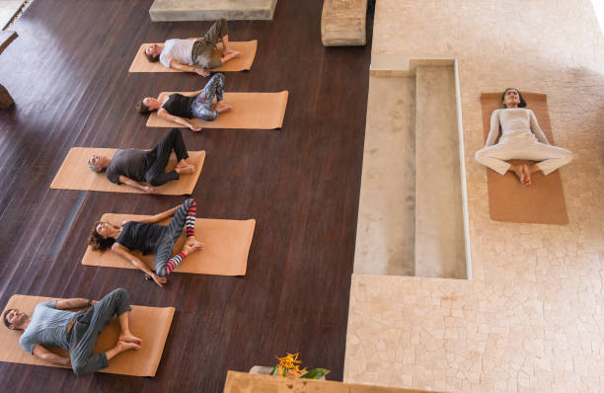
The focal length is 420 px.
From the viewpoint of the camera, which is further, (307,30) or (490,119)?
(307,30)

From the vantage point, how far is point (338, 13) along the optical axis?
4.29 m

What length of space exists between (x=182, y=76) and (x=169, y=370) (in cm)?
303

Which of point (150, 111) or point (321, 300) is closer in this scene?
point (321, 300)

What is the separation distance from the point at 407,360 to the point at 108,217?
8.96 ft

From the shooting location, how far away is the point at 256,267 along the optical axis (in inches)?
130

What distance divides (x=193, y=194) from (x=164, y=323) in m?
1.16

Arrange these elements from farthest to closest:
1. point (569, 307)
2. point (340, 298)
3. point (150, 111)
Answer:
1. point (150, 111)
2. point (340, 298)
3. point (569, 307)

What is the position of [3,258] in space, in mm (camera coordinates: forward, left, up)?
(3650, 2579, -533)

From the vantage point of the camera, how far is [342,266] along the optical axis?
10.5 ft

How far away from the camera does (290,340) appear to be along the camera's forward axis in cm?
295

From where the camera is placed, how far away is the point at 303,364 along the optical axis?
2.83 metres

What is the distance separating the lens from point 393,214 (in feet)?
11.0

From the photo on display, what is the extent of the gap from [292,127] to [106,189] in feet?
5.97

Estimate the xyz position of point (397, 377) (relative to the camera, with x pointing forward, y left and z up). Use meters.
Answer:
(2.48, -0.56, -1.06)

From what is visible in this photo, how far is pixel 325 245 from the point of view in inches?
130

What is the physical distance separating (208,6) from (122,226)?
3001 mm

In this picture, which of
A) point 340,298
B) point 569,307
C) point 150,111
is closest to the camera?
point 569,307

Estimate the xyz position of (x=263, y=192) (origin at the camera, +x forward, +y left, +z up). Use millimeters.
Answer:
(3664, 338, 39)

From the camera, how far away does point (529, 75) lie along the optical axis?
141 inches

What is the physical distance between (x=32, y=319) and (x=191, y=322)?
1.17 m

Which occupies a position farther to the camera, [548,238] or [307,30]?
[307,30]

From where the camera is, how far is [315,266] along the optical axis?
3.23m
